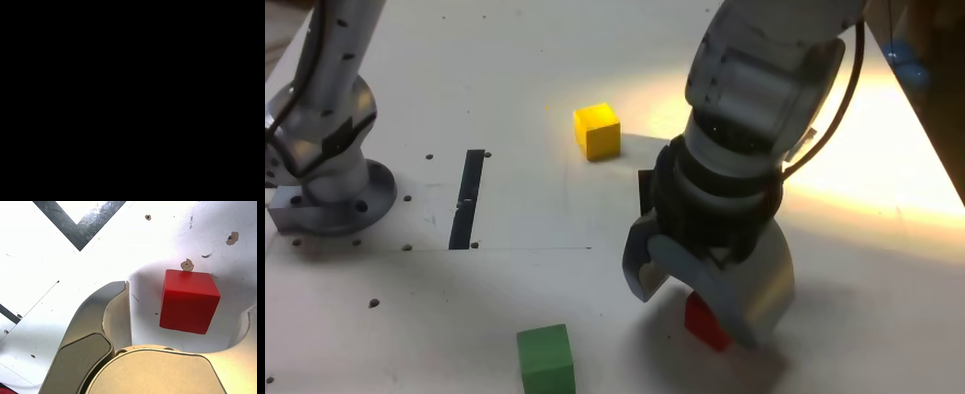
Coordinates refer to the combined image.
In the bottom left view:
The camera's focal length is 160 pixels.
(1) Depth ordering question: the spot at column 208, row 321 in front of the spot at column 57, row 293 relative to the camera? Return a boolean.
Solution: true
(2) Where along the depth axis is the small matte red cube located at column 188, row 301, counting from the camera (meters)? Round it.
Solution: 0.12m
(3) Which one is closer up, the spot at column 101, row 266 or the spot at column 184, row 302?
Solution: the spot at column 184, row 302
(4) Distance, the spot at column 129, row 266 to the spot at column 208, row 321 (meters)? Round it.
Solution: 0.09m
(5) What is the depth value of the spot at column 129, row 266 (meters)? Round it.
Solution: 0.16m
